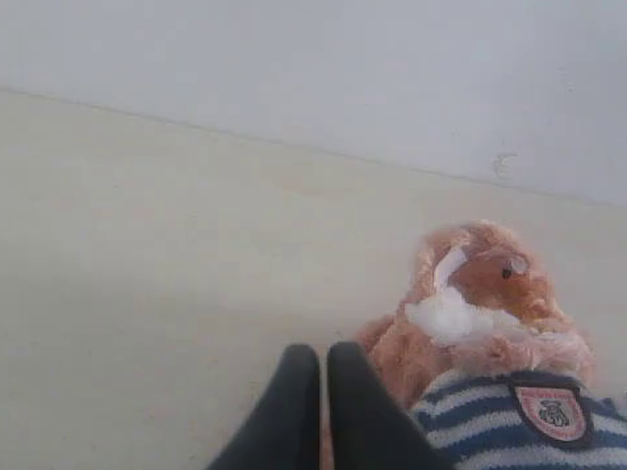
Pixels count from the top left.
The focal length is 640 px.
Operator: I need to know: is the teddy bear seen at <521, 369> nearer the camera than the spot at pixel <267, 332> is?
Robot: Yes.
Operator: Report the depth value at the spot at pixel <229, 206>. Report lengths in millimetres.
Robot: Approximately 480 millimetres.
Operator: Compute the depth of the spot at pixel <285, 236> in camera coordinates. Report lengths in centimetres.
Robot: 45.9 centimetres.
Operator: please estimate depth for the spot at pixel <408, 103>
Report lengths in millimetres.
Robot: The spot at pixel <408, 103> sits about 565 millimetres away.
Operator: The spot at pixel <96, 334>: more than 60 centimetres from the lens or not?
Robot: No.
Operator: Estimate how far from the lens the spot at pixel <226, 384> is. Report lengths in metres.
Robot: About 0.330 metres from the camera.
